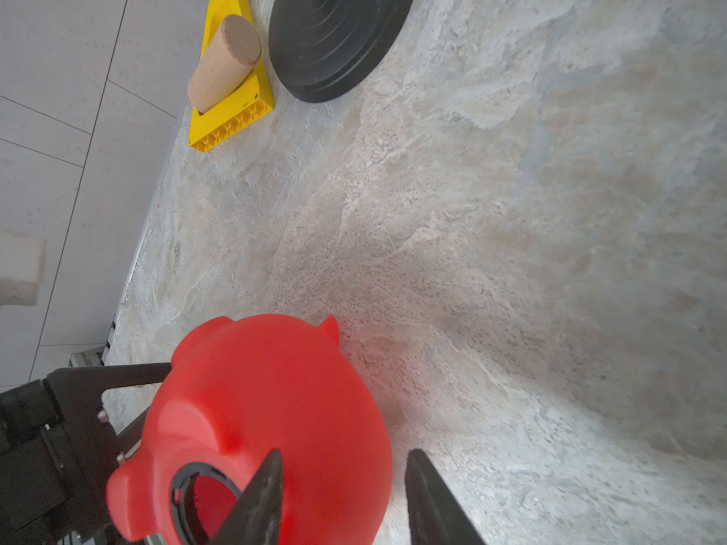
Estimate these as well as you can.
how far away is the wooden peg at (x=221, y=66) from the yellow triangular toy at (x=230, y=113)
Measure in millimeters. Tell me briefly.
Roughly 36 mm in a straight line.
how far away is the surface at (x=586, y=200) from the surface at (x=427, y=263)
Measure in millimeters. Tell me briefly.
Roughly 75 mm in a straight line.
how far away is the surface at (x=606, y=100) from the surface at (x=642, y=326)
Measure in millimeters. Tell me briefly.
Roughly 93 mm in a straight line.
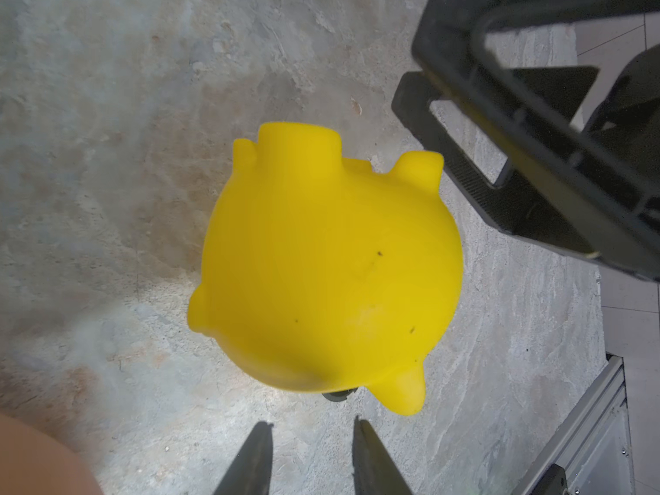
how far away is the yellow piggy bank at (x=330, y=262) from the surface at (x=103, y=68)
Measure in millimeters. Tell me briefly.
Roughly 136 mm in a straight line.
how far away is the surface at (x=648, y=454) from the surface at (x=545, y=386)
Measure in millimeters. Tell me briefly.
Roughly 298 mm in a straight line.
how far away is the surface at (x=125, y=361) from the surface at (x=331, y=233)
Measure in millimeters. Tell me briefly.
Roughly 121 mm in a straight line.
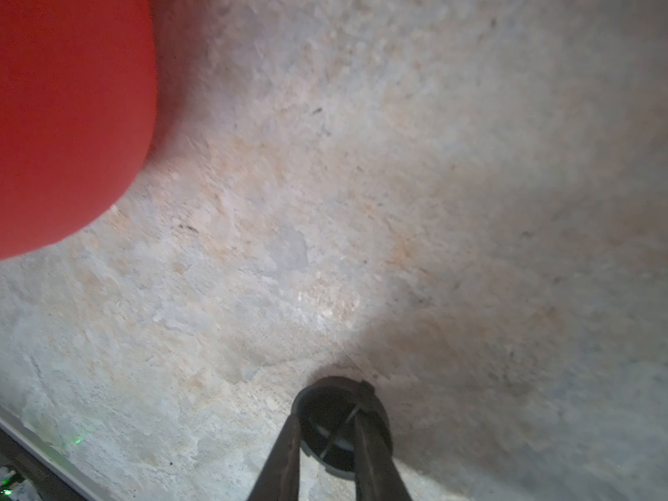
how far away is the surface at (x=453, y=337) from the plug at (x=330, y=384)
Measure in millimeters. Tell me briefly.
Roughly 42 mm in a straight line.
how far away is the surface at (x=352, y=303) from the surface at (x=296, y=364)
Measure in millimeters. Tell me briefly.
Roughly 33 mm in a straight line.
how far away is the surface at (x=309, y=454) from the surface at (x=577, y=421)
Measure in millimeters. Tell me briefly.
Roughly 81 mm in a straight line.
